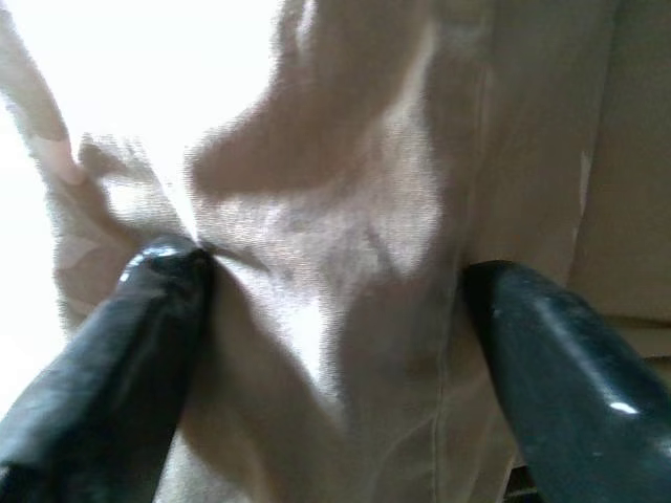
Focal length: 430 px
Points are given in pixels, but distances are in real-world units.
Query: I want to know how far point (x=514, y=46) is from point (x=435, y=321).
Result: about 5.8 centimetres
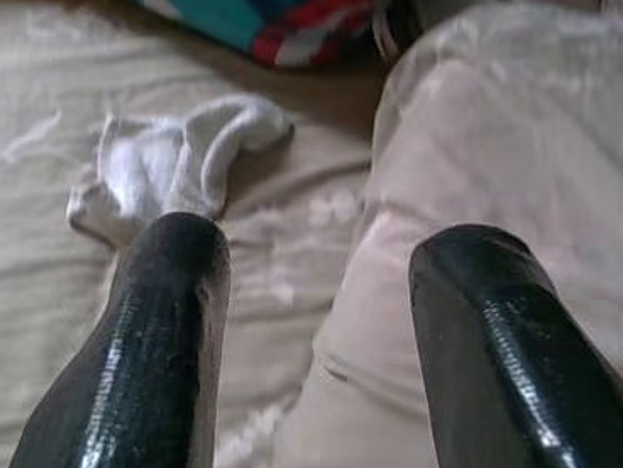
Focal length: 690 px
Query: I want to know how far point (x=452, y=282) is from point (x=39, y=268).
Result: about 51.3 centimetres
